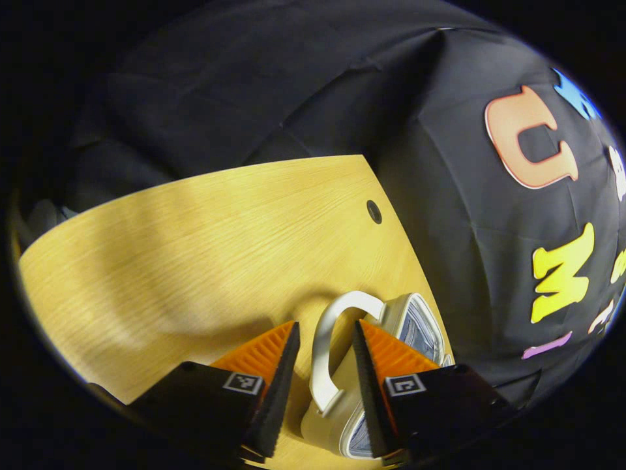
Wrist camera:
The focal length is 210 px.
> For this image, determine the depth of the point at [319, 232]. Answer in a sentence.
Measured from the camera, the point at [319, 232] is 227 mm away.
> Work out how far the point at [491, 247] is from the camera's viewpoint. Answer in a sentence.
In this image, the depth of the point at [491, 247] is roughly 365 mm.
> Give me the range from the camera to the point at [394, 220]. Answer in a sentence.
In this image, the depth of the point at [394, 220] is roughly 447 mm.
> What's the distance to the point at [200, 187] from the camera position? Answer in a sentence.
The camera is separated from the point at [200, 187] by 135 mm.
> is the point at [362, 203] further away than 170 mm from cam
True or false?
True.
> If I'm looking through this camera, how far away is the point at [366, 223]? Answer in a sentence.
The range from the camera to the point at [366, 223] is 328 mm.
